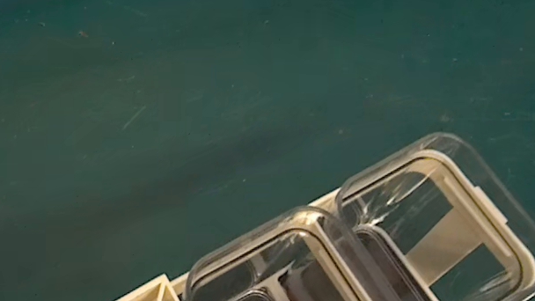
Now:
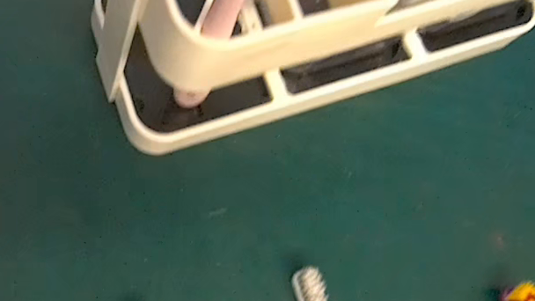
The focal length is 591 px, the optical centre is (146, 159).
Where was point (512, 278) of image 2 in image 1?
out of view
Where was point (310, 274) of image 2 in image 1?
out of view
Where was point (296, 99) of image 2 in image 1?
out of view
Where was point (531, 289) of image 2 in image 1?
out of view
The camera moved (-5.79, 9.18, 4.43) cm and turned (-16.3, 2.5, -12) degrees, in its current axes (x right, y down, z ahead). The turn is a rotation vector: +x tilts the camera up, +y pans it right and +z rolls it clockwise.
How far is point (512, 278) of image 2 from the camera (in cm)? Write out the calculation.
Same point in image 1: out of view, so can't triangulate
Estimated depth ≈ 29.3 cm
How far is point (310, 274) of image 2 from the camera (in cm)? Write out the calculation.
Same point in image 1: out of view, so can't triangulate
Estimated depth ≈ 26.8 cm
